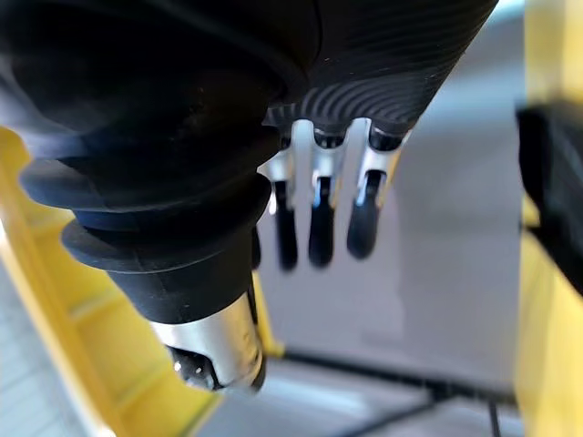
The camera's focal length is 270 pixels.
Question: How far are the surface at 217,318 and the surface at 240,264 from each other? No need to be exact.
Answer: The distance is about 2 centimeters.

Question: How far are the surface at 202,88 and the surface at 183,348 from each other? No need to be exact.
Answer: The distance is about 8 centimeters.

Question: How far are the surface at 114,248 and the surface at 250,279 from each other? No need to be exact.
Answer: The distance is about 4 centimeters.

Question: I'm trying to tell which is farther from the camera, the surface at 169,93 or the surface at 250,279.
Answer: I'd go with the surface at 250,279.

Question: What depth would a depth sensor at the camera report for the surface at 240,264? No need to be exact.
Answer: Somewhere near 9 centimeters.

